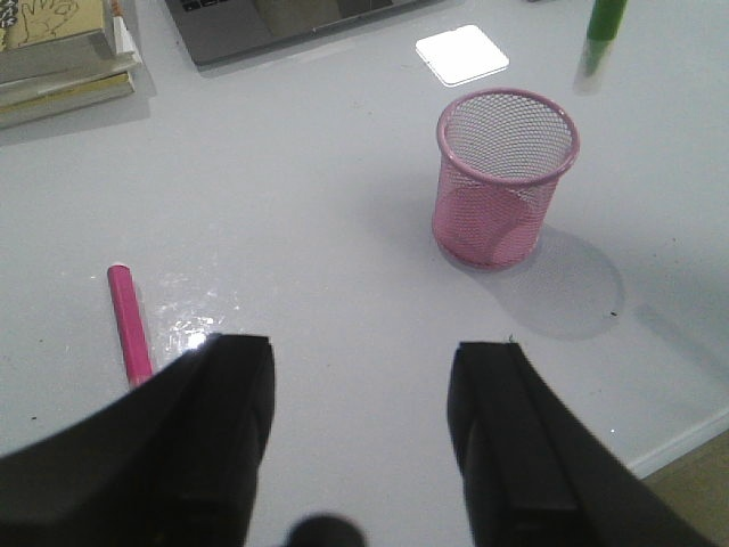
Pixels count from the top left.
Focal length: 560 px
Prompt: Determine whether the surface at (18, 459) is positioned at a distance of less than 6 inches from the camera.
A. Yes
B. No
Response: A

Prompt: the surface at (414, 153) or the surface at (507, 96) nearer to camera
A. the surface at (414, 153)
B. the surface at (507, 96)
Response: B

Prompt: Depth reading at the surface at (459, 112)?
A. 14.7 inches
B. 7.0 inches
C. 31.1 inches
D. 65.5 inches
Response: A

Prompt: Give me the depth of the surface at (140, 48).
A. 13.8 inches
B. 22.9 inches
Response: B

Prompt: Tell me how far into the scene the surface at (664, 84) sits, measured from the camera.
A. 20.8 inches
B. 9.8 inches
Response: A

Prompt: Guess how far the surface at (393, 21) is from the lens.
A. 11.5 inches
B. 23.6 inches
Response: B

